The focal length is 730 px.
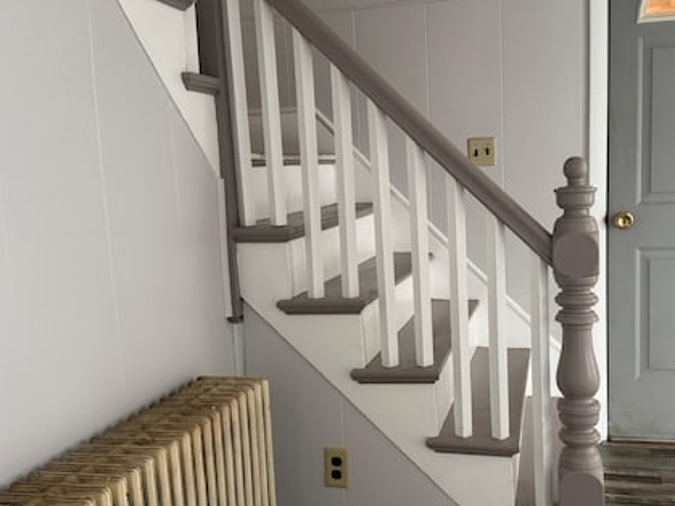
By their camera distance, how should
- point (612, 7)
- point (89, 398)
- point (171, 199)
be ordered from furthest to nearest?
1. point (612, 7)
2. point (171, 199)
3. point (89, 398)

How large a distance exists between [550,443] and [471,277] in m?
0.93

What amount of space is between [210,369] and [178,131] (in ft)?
2.24

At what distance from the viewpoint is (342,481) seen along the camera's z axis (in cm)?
226

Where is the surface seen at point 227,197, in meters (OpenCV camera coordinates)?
(-0.33, -0.17, 2.26)

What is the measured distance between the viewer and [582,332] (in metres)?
1.97

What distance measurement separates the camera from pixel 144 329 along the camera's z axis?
1860 mm

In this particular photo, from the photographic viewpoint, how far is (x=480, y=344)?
3.07 m

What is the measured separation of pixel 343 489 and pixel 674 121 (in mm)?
1919

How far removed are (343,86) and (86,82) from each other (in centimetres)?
76

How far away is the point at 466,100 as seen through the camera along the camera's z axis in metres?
3.03

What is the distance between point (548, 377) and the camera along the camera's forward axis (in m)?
2.10

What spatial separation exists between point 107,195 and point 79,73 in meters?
0.27

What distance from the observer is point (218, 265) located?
223 centimetres

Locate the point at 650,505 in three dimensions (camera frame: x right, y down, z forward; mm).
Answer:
(1097, 886, 2470)

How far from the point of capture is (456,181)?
81.6 inches

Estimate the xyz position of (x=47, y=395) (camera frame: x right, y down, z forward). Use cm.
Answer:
(-59, 29, 154)

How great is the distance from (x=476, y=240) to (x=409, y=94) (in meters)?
0.68

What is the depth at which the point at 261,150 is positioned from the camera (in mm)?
3144

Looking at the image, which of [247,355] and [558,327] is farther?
[558,327]

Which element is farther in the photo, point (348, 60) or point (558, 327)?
point (558, 327)

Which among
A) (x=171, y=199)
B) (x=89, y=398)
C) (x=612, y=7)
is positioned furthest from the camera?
(x=612, y=7)

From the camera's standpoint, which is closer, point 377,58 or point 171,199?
point 171,199
